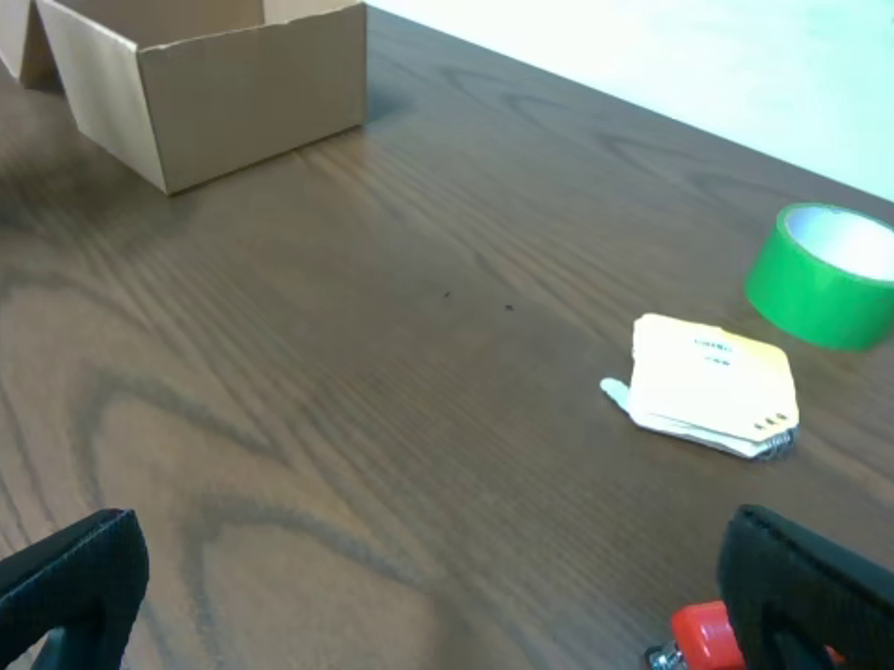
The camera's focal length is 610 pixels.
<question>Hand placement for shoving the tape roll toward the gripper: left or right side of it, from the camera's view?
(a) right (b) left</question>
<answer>a</answer>
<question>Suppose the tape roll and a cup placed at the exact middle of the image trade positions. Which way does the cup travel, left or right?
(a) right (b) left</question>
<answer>a</answer>
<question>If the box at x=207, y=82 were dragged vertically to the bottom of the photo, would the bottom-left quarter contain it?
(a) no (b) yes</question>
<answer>b</answer>
